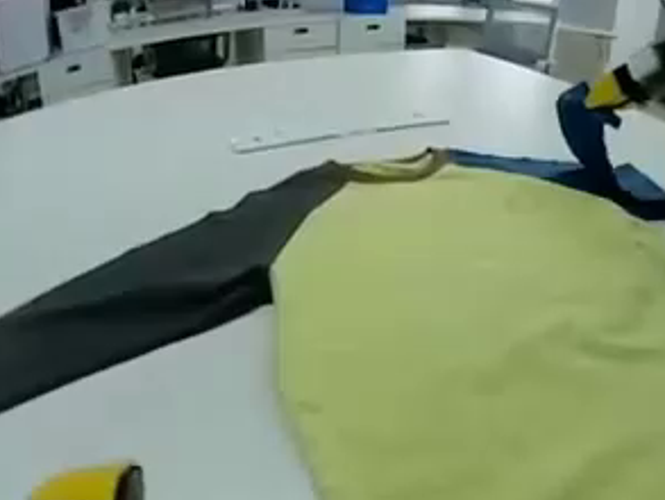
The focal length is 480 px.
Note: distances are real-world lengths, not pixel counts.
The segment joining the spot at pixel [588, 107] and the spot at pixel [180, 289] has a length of 15.1 in.
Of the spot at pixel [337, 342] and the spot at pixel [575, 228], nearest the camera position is the spot at pixel [337, 342].
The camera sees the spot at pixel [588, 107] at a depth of 15.4 in.
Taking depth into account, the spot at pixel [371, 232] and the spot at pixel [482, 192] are 5.2 in apart.
